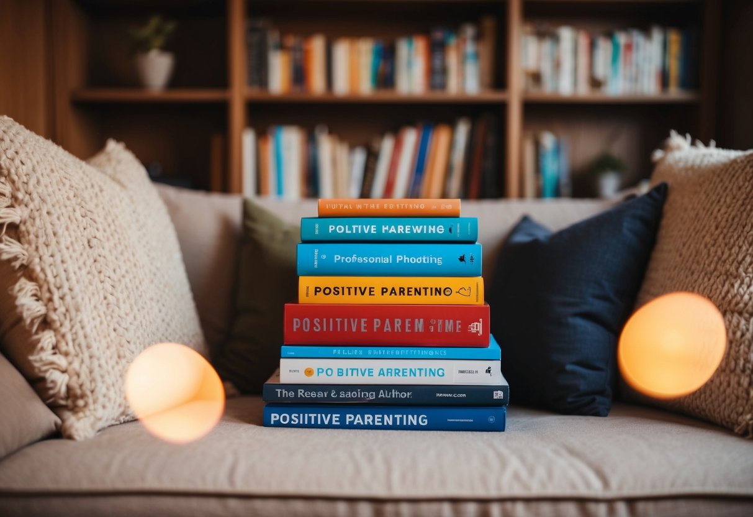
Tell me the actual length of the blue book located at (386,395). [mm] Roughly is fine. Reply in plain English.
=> I make the blue book located at (386,395) about 241 millimeters.
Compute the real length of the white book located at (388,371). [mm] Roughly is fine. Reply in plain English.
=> I'd say 217 millimeters.
